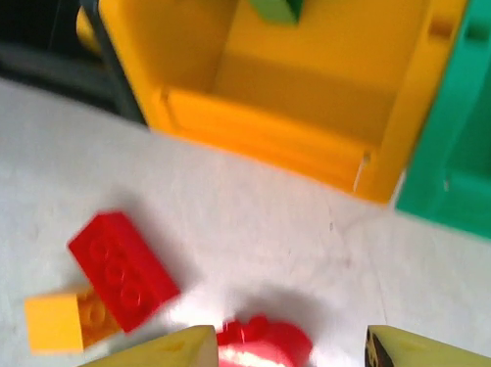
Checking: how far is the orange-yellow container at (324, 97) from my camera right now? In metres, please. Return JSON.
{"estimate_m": 0.194}
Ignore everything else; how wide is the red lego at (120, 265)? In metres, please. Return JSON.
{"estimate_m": 0.036}
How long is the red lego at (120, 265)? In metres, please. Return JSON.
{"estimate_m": 0.063}
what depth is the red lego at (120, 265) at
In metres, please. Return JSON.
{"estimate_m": 0.213}
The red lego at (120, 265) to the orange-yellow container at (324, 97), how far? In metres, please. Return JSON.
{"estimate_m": 0.144}
